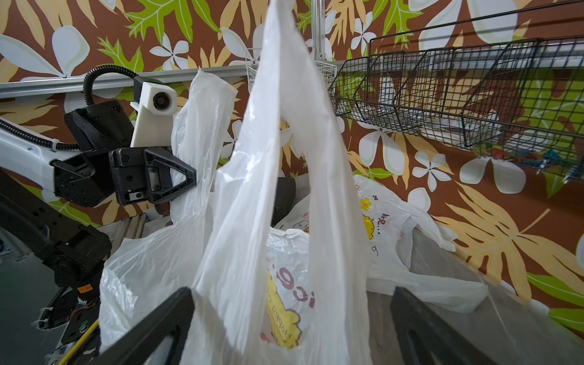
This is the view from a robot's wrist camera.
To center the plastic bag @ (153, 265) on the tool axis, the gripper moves 11 centimetres to the left and 4 centimetres down.
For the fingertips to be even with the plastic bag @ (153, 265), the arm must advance 6 centimetres.
